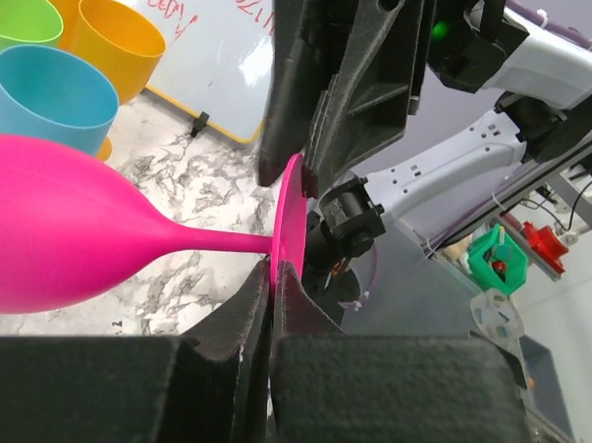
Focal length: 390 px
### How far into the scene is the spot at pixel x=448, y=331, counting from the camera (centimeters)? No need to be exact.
72 centimeters

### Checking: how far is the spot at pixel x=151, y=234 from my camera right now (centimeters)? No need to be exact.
15 centimeters

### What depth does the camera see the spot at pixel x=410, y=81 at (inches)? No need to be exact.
7 inches

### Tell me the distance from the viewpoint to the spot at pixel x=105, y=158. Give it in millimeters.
476 millimeters

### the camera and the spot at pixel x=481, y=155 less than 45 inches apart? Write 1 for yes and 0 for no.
1

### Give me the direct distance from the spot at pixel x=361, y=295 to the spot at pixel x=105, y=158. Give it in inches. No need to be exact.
17 inches

